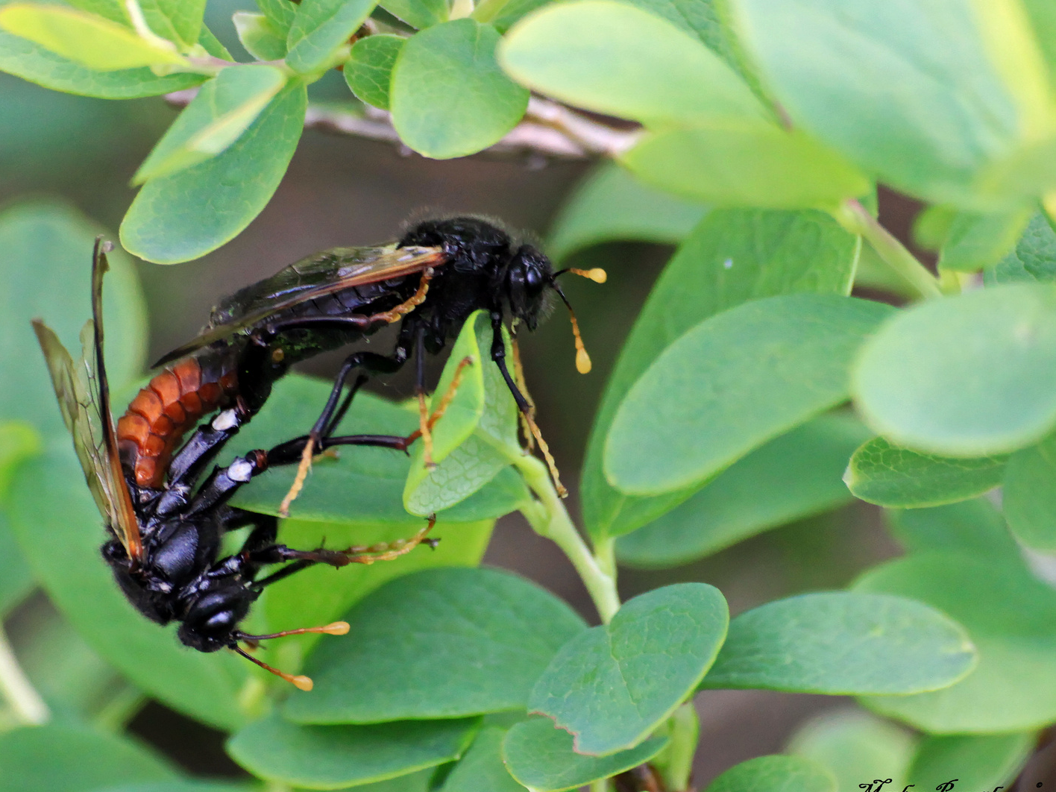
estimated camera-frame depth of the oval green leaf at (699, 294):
9.0 cm
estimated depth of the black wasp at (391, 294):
11.2 cm
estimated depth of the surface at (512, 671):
8.8 cm
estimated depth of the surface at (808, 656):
8.0 cm
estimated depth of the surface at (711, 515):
11.0 cm
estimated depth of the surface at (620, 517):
9.1 cm
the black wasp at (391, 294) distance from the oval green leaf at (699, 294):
2.8 cm
